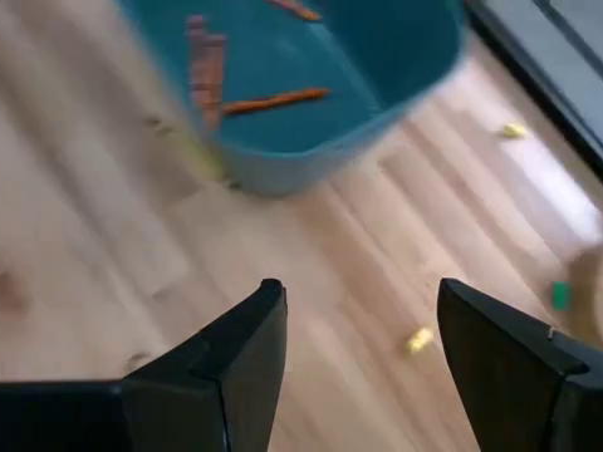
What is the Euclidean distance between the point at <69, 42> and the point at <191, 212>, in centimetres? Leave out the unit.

18.1

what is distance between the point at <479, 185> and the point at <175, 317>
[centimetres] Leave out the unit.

28.5

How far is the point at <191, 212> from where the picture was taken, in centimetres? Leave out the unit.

32.8

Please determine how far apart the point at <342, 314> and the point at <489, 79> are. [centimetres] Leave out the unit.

28.1

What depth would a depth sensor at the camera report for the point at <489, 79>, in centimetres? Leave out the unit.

40.0

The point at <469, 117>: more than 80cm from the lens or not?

no

